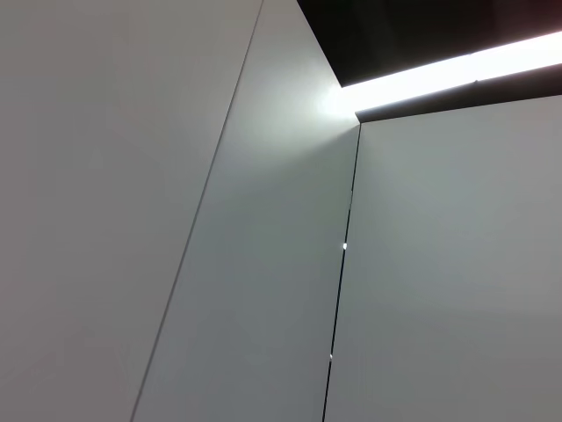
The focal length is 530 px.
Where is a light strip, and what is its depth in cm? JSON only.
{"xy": [541, 52], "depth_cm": 206.9}
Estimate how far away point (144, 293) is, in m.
0.502
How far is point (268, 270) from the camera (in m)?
0.715
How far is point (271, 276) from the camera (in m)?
0.720
